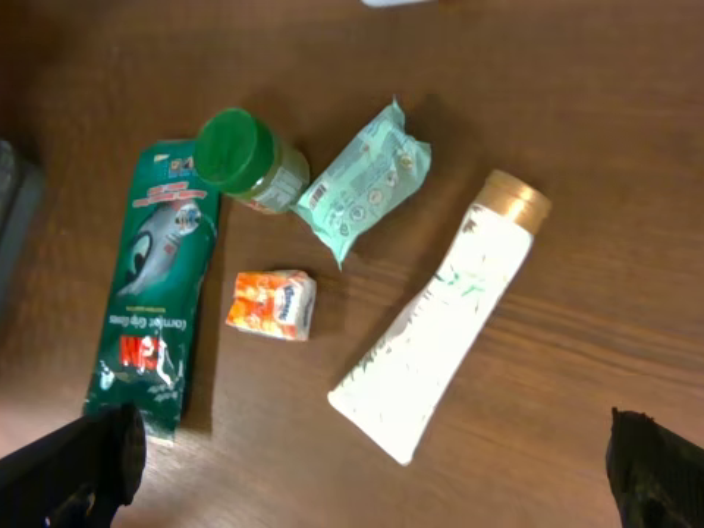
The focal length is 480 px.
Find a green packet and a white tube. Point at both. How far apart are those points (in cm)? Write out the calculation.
Green packet: pixel (376, 173), depth ≈ 38.0 cm
White tube: pixel (386, 396), depth ≈ 34.1 cm
Gap across the image ≈ 16.7 cm
Depth gap = 38.0 - 34.1 = 3.9 cm
Total distance = sqrt(gap across the image^2 + depth gap^2) = sqrt(16.7^2 + 3.9^2) = 17.1 cm
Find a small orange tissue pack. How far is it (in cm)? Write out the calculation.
Position in the image: (275, 294)
Edges: (265, 335), (279, 272)
Apparent size = sqrt((279 - 265)^2 + (335 - 272)^2) = 65 px
True size ≈ 5.4 cm
Depth = focal length * true size / apparent size = 480 * 5.4 / 65 = 39.9 cm
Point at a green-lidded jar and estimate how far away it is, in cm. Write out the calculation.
Position in the image: (248, 163)
Edges: (203, 127), (297, 200)
Apparent size = sqrt((297 - 203)^2 + (200 - 127)^2) = 119 px
True size ≈ 9.9 cm
Depth = focal length * true size / apparent size = 480 * 9.9 / 119 = 39.9 cm
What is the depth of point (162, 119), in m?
0.56
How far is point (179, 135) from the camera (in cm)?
54.0
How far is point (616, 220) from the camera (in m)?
0.33
